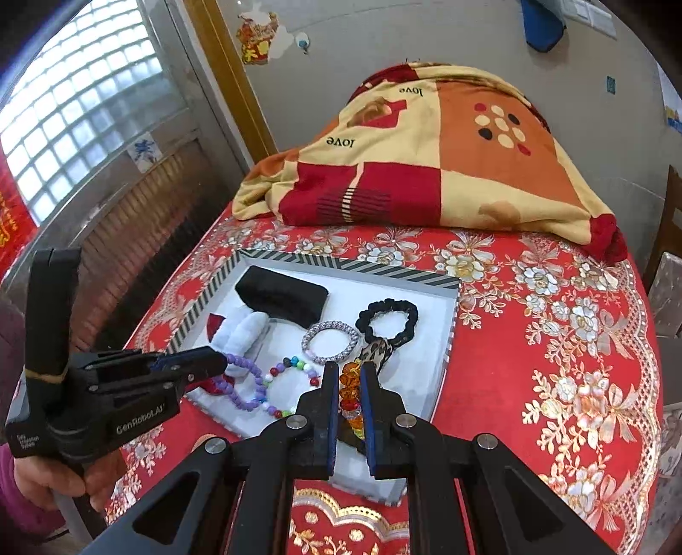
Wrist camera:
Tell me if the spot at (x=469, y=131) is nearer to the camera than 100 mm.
no

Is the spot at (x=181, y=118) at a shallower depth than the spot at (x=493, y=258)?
no

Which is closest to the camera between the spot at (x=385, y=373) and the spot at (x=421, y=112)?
spot at (x=385, y=373)

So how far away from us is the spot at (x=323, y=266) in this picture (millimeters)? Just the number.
337

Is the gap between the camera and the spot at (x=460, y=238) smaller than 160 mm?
no

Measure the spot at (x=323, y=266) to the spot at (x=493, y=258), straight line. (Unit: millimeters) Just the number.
227

